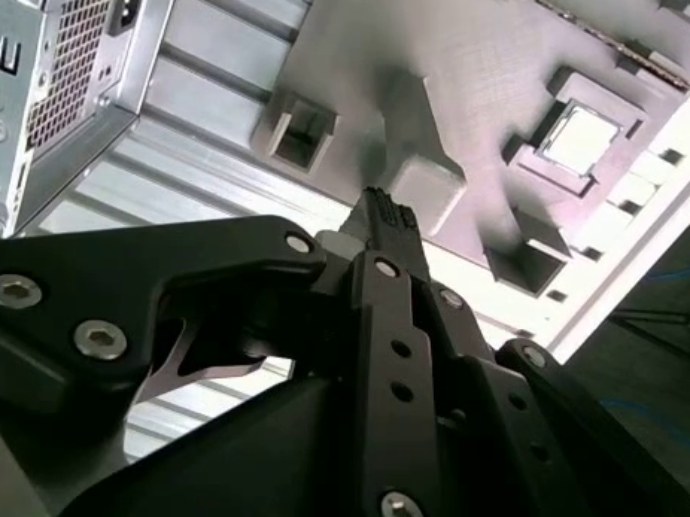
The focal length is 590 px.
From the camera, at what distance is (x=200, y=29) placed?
13.36 inches

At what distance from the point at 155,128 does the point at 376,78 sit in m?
0.143

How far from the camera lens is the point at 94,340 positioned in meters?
0.074

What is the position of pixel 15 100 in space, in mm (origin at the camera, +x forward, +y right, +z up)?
(189, -107, 51)

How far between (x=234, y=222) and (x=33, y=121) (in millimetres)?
133

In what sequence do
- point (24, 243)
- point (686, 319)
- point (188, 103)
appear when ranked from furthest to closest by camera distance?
point (686, 319), point (188, 103), point (24, 243)

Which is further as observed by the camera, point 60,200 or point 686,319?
point 686,319

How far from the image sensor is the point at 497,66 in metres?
0.341

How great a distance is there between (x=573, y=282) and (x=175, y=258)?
0.381 m

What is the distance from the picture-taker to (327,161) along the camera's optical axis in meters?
0.375

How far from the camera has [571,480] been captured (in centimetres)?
8.1

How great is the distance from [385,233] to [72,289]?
8.6 centimetres

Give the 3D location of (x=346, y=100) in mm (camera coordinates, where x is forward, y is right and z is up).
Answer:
(354, 1, 95)

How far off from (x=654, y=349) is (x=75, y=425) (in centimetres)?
168.6

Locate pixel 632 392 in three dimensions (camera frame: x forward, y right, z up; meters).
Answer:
(1.601, 0.783, -0.365)

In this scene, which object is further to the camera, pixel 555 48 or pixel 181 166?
pixel 181 166

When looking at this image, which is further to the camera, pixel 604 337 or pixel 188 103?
pixel 604 337

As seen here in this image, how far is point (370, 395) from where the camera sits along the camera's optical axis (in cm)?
8.2

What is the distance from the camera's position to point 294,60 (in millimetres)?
344

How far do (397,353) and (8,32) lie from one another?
162 mm

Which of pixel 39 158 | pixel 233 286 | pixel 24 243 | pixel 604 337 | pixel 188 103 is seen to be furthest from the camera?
pixel 604 337

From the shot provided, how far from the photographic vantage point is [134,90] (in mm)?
349

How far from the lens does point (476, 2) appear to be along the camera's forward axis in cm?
32.4
